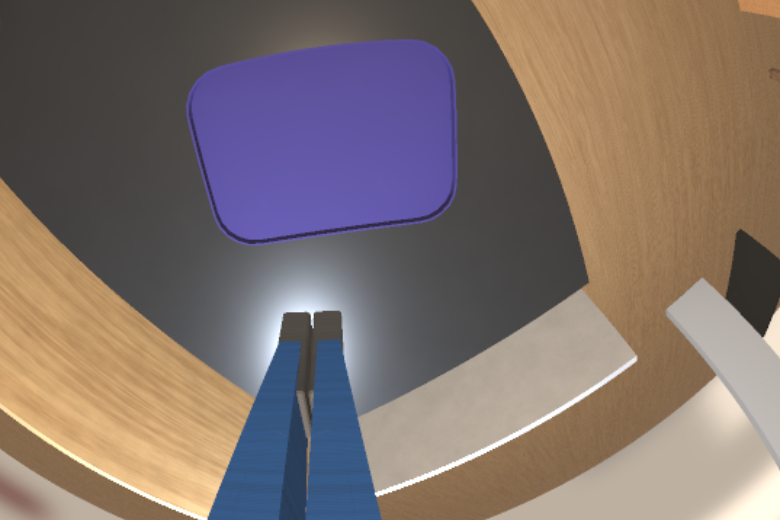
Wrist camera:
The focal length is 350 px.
* **forward reach from the fingertips to the tray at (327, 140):** 11.6 inches
* **fingers to the point at (260, 324) forward along the gripper's axis:** 11.7 inches
* **the point at (260, 324) sideways distance from gripper:** left 4.0 inches
